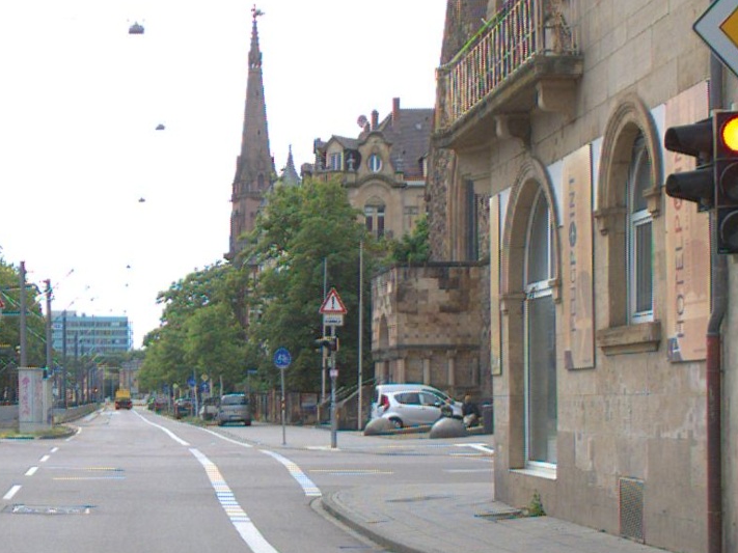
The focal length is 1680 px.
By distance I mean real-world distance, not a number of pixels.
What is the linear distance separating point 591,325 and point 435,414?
155 feet

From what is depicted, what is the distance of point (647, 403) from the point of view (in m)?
16.1

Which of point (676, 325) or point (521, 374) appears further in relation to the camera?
point (521, 374)

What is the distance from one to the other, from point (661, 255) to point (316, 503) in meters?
9.73

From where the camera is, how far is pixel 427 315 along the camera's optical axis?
73.1 m

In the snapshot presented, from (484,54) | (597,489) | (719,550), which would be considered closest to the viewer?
(719,550)

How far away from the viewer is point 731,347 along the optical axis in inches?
548

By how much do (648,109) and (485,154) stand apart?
270 inches

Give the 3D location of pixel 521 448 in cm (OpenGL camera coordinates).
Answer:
(190, -208, -2141)

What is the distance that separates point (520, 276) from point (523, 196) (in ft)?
3.47

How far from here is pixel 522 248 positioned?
2149 cm

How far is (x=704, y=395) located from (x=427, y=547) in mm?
3437

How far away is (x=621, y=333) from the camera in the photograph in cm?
1657

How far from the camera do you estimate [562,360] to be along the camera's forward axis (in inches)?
749

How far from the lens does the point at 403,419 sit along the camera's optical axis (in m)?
64.7

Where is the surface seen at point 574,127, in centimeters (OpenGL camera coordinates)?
(219, 152, -1861)

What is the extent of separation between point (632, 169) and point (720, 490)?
14.0 feet

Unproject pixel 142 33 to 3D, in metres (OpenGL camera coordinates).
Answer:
(-5.01, 5.13, -37.10)

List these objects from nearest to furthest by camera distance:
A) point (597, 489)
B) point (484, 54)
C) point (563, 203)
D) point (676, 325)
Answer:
point (676, 325) < point (597, 489) < point (563, 203) < point (484, 54)

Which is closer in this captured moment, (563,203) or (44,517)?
(563,203)

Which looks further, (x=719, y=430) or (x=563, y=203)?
(x=563, y=203)

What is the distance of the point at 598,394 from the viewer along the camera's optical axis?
17678mm

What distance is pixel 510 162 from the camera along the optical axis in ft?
70.7
